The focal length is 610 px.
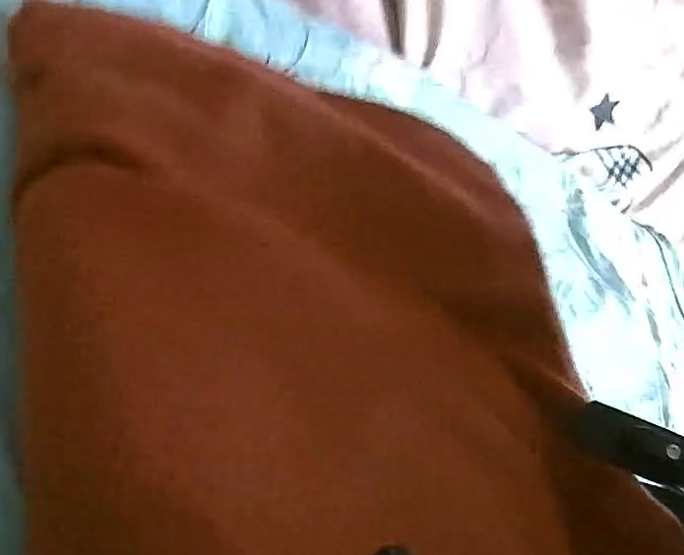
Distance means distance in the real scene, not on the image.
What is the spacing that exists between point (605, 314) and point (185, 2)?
1.212 feet

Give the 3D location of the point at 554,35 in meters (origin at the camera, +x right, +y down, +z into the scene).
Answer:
(0.197, -0.215, 0.486)

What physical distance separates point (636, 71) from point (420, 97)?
0.966 feet

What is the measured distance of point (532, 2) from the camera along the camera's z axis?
45.6 centimetres

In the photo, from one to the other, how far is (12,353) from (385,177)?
155mm

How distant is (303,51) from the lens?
359 mm

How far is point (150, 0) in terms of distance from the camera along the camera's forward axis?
11.43 inches

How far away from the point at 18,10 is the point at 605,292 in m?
0.46

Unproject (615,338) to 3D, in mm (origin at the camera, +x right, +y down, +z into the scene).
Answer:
(218, 37, 444)

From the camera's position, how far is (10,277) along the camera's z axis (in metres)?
0.16

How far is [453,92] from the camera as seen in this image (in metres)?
0.48

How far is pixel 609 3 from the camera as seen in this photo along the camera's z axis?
18.96 inches

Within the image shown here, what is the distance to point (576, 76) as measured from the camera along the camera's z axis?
52.6cm

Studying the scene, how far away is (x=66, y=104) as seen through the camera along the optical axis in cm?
18.4

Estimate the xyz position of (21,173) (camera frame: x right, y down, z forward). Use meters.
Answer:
(-0.100, -0.037, 0.174)

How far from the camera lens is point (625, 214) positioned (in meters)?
0.70

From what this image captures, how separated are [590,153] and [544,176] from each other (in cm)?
12.1
